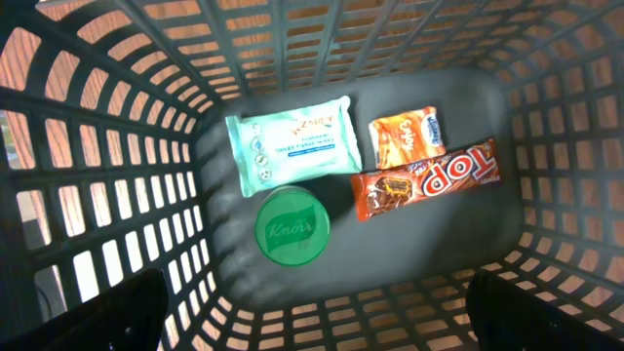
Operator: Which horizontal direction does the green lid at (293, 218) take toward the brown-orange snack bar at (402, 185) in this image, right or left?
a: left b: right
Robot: b
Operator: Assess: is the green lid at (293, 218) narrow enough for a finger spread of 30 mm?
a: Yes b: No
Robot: b
